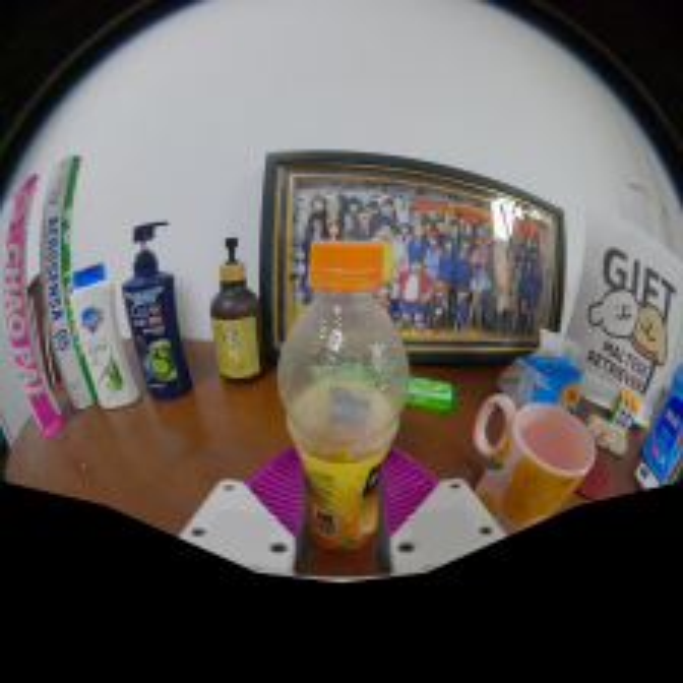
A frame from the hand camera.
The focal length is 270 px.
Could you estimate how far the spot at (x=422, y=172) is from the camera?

14.3 in

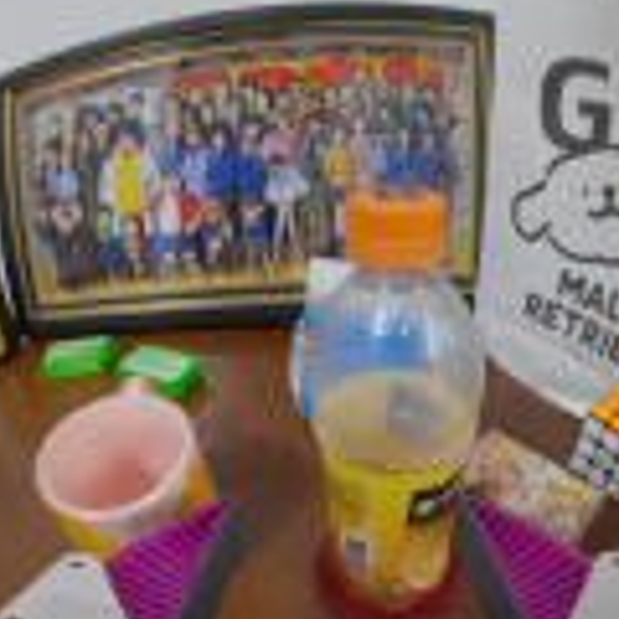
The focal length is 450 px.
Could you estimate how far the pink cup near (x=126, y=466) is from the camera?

10.1 in

